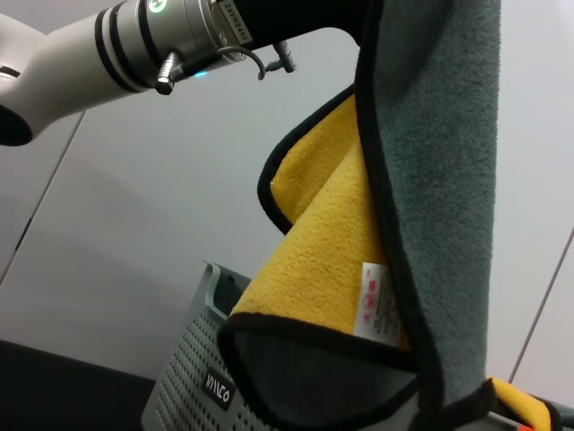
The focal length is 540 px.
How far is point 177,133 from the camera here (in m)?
0.72

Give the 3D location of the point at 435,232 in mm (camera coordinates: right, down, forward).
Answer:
(53, 6, 203)

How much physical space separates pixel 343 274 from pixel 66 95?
10.12 inches

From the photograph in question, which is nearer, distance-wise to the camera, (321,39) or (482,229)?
(482,229)

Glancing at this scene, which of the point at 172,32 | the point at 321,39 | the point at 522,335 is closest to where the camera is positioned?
the point at 172,32

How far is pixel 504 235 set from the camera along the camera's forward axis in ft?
2.08

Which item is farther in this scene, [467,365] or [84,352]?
[84,352]

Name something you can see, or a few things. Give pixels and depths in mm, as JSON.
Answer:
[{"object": "small white tag", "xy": [376, 301], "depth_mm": 198}]

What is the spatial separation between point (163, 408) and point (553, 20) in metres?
0.67

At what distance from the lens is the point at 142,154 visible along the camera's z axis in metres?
0.69

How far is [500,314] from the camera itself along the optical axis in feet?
2.06

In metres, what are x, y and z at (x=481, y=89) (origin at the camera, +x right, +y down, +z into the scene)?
(0.076, -0.052, 0.221)

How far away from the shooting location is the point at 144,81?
1.125 ft

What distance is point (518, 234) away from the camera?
0.63 meters

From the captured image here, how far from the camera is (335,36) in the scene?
32.86 inches

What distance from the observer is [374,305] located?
0.650 ft

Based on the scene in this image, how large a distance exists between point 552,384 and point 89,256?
0.58 m

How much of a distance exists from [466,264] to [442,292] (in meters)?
0.01
